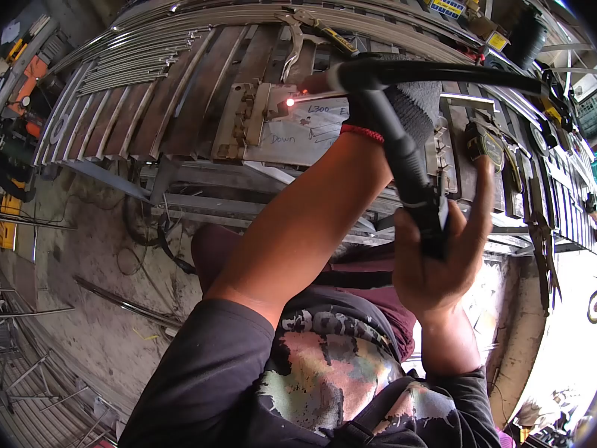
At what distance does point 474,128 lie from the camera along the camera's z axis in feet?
0.91

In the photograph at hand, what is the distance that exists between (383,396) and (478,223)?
0.693ft

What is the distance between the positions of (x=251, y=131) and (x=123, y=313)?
147.0cm

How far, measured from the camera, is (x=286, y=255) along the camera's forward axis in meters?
0.22

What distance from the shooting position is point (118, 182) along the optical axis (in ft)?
2.71

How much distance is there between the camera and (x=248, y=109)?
0.956 feet

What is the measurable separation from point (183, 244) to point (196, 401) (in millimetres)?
1122

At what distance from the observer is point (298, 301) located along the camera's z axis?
419 mm

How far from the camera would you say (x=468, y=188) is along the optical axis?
29.9 cm

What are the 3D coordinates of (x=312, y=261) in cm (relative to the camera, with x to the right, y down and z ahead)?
(1.4, 3.9, 23.4)

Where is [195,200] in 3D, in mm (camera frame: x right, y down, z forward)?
(-544, -124, 1122)

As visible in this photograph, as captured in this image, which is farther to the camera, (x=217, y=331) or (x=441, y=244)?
(x=217, y=331)

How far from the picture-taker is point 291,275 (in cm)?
24.1

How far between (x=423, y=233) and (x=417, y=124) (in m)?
0.10

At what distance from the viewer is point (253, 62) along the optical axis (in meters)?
0.32

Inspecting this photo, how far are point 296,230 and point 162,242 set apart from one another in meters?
0.98

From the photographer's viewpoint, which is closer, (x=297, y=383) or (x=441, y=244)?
(x=441, y=244)

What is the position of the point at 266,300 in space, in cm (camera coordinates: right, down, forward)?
(-3.7, 8.9, 25.5)

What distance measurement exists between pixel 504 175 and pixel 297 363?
473mm

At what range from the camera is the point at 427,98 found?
17.0 cm
